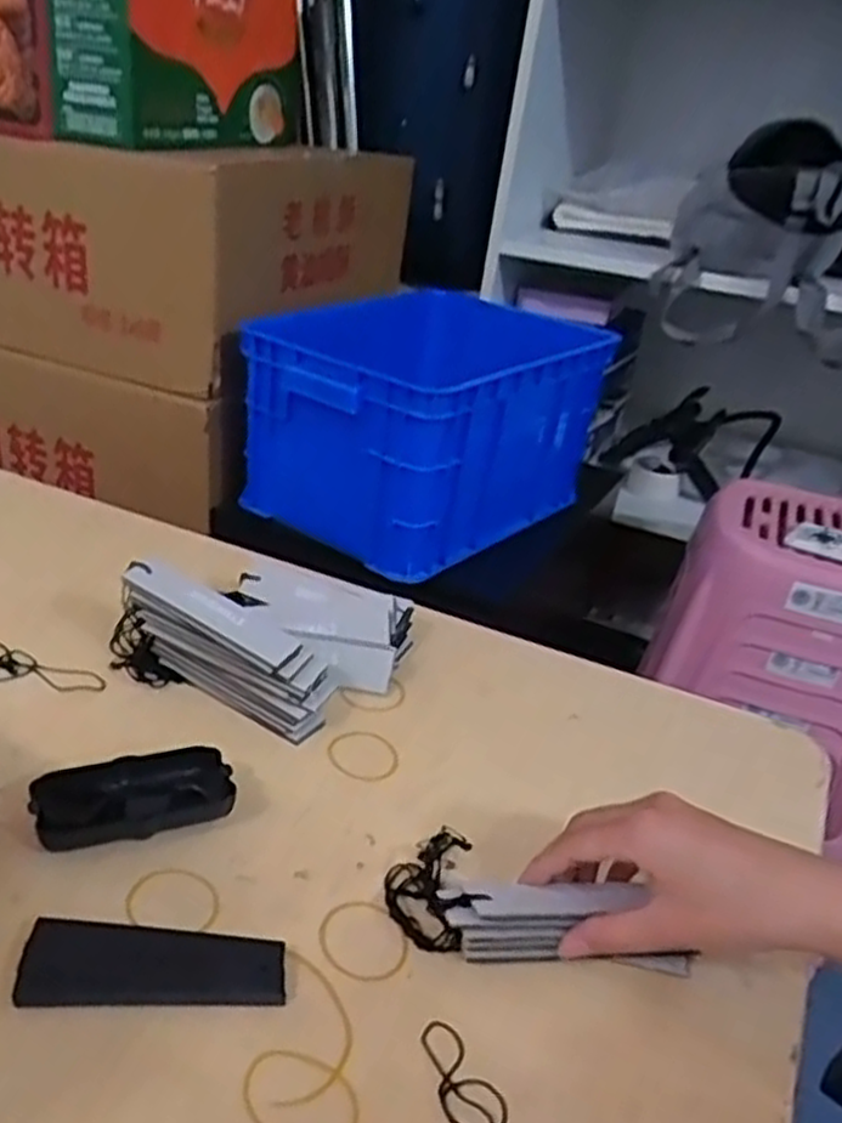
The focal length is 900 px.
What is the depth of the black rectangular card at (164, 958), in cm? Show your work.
Edges: (18, 963), (285, 963)
Actual span ≈ 13.0 cm
Span in pixels = 285 - 18 = 267 px
Depth = focal length · actual span / span in pixels = 900 · 13.0 / 267 = 43.8 cm
